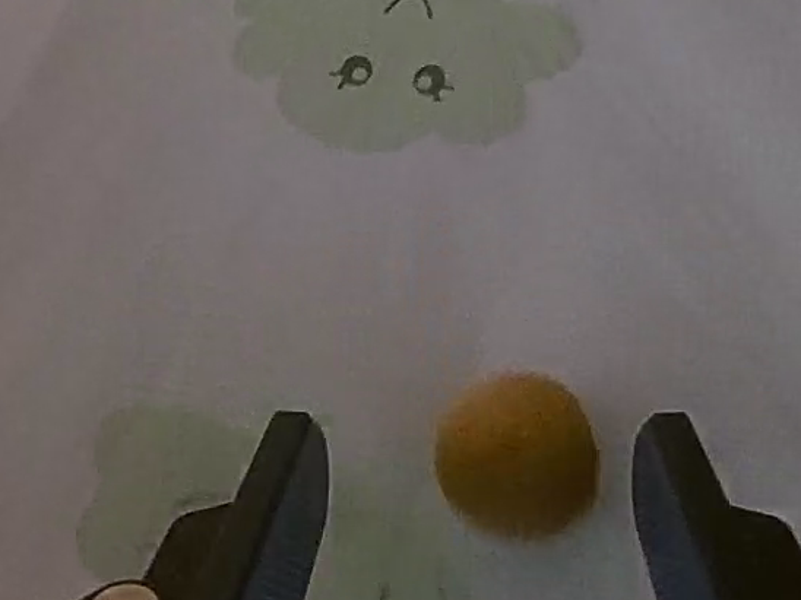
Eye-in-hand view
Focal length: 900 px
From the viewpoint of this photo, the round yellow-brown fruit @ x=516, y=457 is 12 cm away.
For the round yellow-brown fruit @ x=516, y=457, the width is 2 cm.
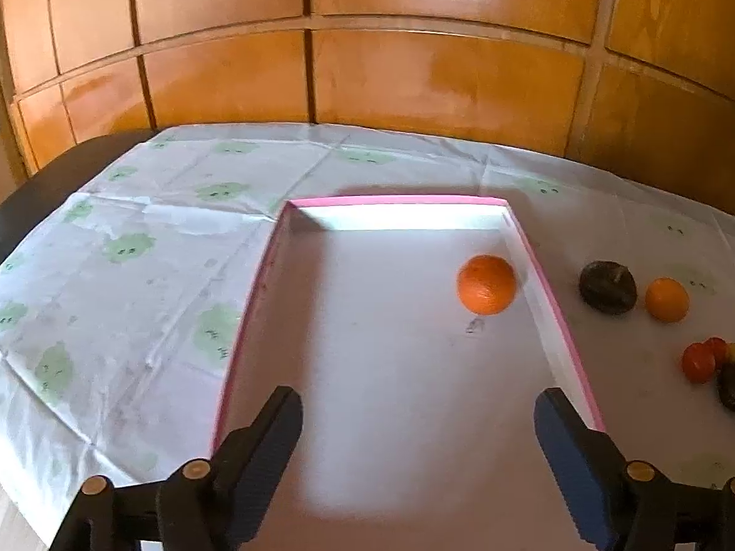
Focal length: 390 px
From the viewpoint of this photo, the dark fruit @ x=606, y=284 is 26 cm away.
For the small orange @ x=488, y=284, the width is 4 cm.
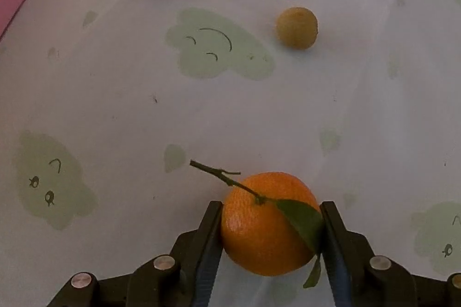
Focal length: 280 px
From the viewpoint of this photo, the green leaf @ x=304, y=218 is 9 cm away.
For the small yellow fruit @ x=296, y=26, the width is 2 cm.
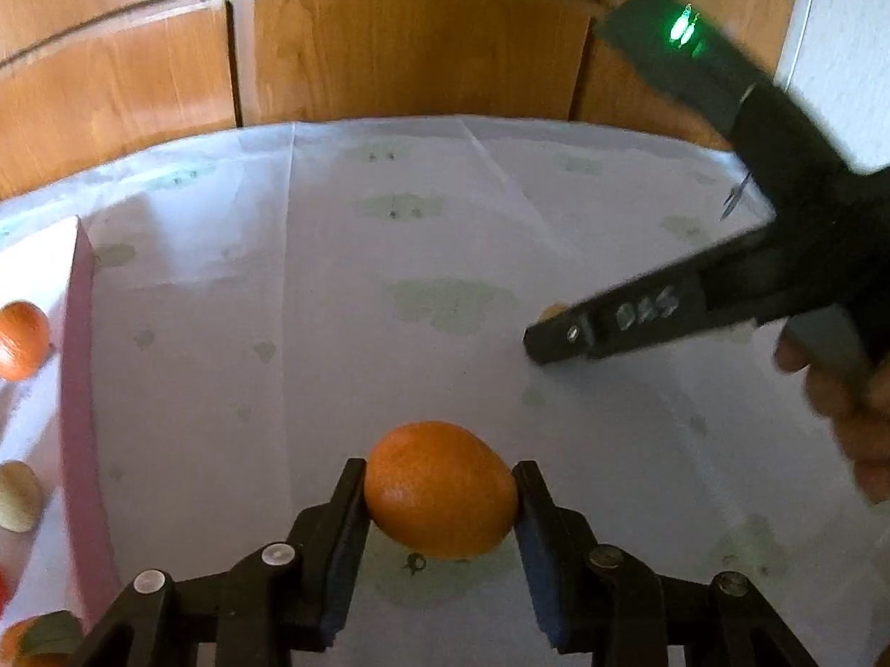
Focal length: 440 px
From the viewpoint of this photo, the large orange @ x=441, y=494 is 9 cm away.
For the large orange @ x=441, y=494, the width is 4 cm.
